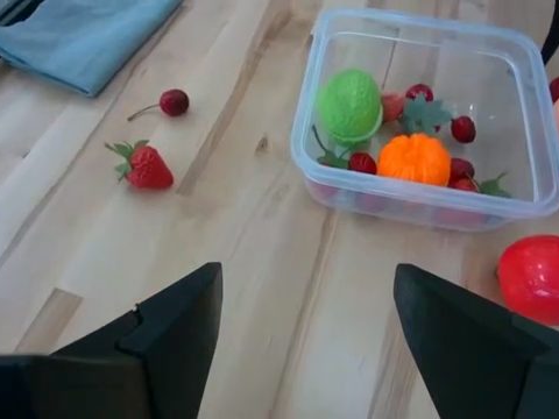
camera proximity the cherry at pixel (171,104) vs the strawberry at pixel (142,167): the strawberry
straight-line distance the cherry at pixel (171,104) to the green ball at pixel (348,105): 0.150 m
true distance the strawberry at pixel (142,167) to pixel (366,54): 0.251 m
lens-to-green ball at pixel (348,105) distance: 0.283 m
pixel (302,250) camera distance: 0.275 m
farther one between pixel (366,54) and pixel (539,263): pixel (366,54)
